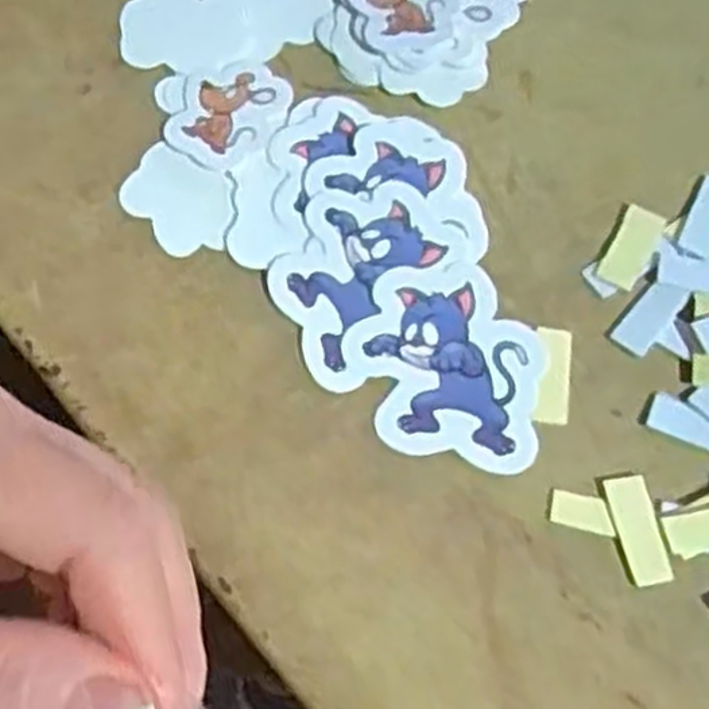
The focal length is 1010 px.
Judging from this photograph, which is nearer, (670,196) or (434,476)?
(434,476)

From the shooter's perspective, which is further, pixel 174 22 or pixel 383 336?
pixel 174 22

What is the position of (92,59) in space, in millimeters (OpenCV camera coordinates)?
(-85, -95, 320)

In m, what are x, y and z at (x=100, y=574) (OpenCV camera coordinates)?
(-0.048, 0.041, 0.189)

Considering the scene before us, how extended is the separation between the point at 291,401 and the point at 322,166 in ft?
0.24

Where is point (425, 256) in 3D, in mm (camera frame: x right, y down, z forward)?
(21, -29, 299)

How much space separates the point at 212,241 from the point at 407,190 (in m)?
0.06

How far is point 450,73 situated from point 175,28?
91 millimetres

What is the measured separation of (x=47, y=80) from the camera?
12.48 inches

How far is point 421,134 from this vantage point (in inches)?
12.36

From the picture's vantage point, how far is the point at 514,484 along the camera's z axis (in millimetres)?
279

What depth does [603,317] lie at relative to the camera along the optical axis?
29.9 centimetres

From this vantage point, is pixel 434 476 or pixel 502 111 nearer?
pixel 434 476

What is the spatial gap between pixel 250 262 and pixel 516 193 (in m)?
0.09

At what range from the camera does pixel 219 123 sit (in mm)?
314

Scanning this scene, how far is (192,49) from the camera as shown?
0.32 metres

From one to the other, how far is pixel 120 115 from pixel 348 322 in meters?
0.10

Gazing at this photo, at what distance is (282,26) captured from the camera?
330 millimetres

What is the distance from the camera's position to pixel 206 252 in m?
0.30

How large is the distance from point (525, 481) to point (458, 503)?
0.063 feet

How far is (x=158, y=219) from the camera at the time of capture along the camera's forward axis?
30.0cm
